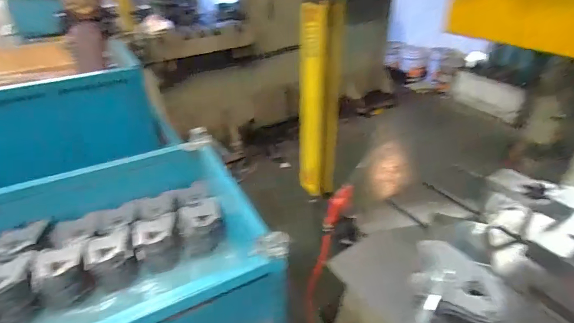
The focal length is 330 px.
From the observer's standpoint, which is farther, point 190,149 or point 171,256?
point 190,149

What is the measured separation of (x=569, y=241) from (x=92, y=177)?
137.9 cm

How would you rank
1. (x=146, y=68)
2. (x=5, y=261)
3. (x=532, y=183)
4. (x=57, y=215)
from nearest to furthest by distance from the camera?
(x=532, y=183)
(x=5, y=261)
(x=57, y=215)
(x=146, y=68)

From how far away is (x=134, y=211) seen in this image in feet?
4.07

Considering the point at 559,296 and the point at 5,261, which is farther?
the point at 5,261

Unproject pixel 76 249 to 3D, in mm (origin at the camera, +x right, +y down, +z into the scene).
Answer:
(-649, 269, 1024)

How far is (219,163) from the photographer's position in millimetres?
1208

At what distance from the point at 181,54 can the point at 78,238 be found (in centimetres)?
137.9

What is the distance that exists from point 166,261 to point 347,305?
642mm

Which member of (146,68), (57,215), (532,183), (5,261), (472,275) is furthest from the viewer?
(146,68)

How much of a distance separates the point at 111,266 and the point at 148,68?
1338 millimetres

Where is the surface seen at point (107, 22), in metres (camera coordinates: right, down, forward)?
(-1.285, -0.991, 2.355)

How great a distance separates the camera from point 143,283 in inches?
44.13

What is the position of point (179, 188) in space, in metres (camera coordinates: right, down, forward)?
(-0.437, 0.109, 1.348)

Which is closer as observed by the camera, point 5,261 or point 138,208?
point 5,261

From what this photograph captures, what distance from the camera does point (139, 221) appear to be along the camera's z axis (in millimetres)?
1167

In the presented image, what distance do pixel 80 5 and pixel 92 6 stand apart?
7.0 cm

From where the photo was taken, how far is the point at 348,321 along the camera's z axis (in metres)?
1.14

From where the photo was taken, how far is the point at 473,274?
597 mm

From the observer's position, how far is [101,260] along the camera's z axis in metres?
1.02

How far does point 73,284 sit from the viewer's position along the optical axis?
0.99 m

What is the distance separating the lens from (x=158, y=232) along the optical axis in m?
1.13

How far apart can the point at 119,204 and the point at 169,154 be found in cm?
26.1
